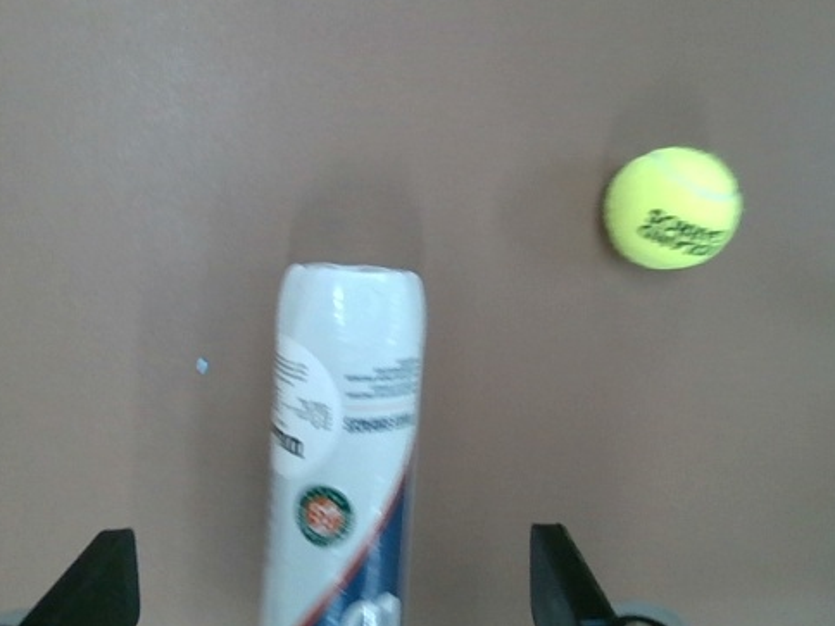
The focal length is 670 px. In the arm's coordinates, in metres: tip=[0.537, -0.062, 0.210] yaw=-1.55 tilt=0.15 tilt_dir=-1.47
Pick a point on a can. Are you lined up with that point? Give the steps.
Can: pixel (342, 473)
Spot straight below the gripper: (302, 387)
Offset right in the image: about 0.017 m
Offset up in the image: about -0.040 m
Image right, in the arm's axes = (cos(yaw), sin(yaw)) = (cos(-1.55), sin(-1.55)) = (0.021, -1.000)
Image up, in the arm's axes = (-sin(yaw), cos(yaw)) = (1.000, 0.021)
Move = offset right * image right + offset up * image up = 0.017 * (0.021, -1.000) + (-0.040) * (1.000, 0.021) = (-0.040, -0.018) m
Target = tip + move = (0.537, -0.062) + (-0.040, -0.018) = (0.497, -0.080) m
Distance to move = sqrt((-0.040)^2 + (-0.018)^2) = 0.044 m
Lined up (within 0.02 m)? 0.044 >= 0.02, so no
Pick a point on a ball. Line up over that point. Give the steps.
Ball: pixel (671, 207)
Spot straight below the gripper: (302, 387)
Offset right in the image: about 0.196 m
Offset up in the image: about 0.083 m
Image right, in the arm's axes = (cos(yaw), sin(yaw)) = (cos(-1.55), sin(-1.55)) = (0.021, -1.000)
Image up, in the arm's axes = (-sin(yaw), cos(yaw)) = (1.000, 0.021)
Move = offset right * image right + offset up * image up = 0.196 * (0.021, -1.000) + 0.083 * (1.000, 0.021) = (0.087, -0.194) m
Target = tip + move = (0.537, -0.062) + (0.087, -0.194) = (0.624, -0.256) m
Distance to move = sqrt(0.087^2 + (-0.194)^2) = 0.213 m
Lined up already (within 0.02 m)? 0.213 >= 0.02, so no
